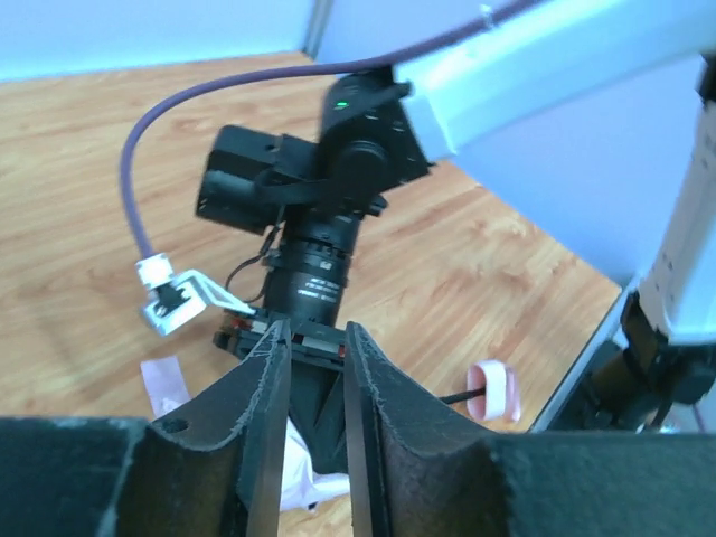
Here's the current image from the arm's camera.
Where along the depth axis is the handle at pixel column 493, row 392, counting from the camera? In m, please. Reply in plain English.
I'd estimate 0.44 m.
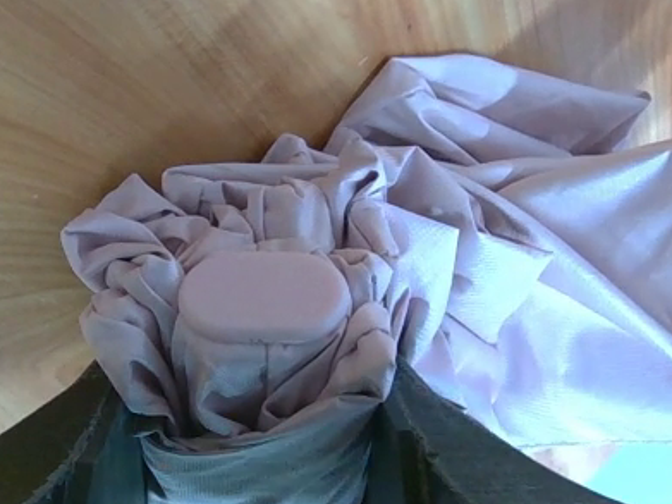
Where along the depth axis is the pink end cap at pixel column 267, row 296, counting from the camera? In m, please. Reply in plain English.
I'd estimate 0.11 m.
